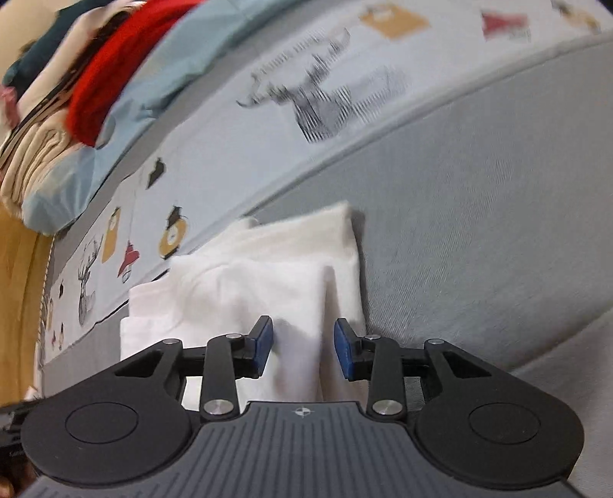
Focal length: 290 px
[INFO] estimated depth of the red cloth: 51 centimetres
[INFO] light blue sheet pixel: (165, 72)
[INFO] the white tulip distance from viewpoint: not in the image
